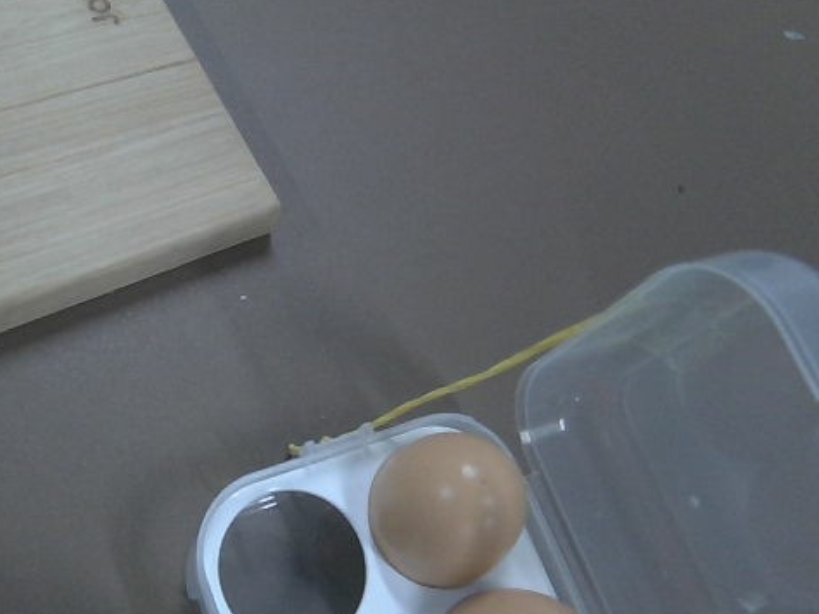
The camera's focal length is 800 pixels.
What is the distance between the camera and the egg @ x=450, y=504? In camera coordinates, the egg @ x=450, y=504 has a depth of 8.3 inches.
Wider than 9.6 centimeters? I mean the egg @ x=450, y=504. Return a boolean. false
